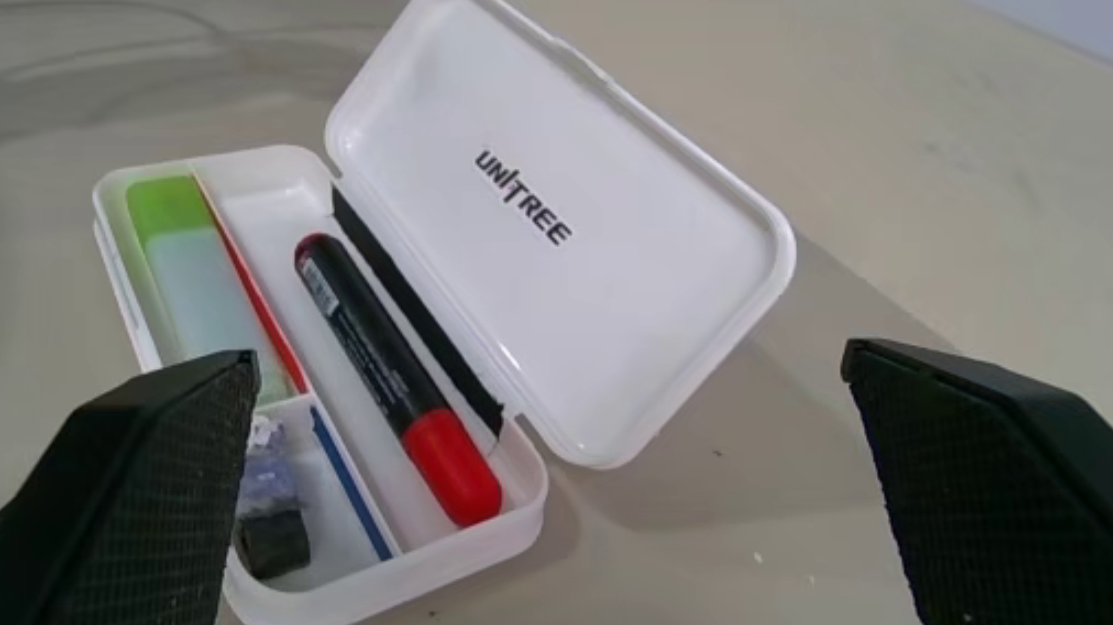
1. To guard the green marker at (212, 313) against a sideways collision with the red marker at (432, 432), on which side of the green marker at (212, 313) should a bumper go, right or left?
right
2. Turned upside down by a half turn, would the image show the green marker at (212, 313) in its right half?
yes
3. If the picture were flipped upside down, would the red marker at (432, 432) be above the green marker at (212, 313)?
yes
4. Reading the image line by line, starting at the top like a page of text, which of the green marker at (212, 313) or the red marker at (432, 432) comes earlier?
the green marker
